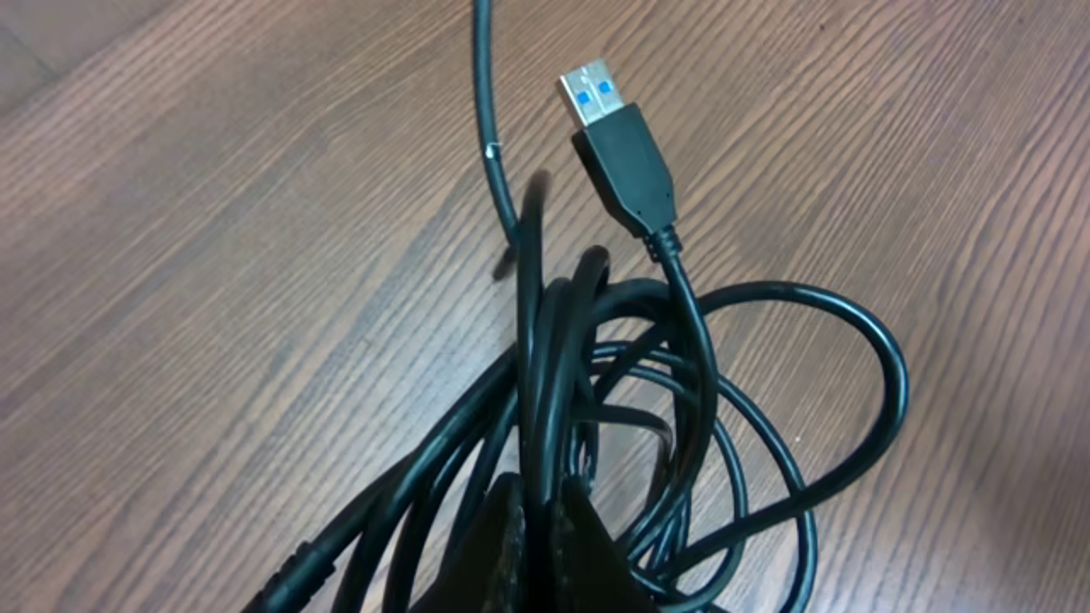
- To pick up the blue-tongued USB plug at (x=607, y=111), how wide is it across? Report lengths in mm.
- 16 mm
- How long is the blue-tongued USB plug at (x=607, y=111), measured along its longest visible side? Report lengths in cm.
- 3.9 cm
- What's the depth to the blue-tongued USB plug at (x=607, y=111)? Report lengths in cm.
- 12.1 cm
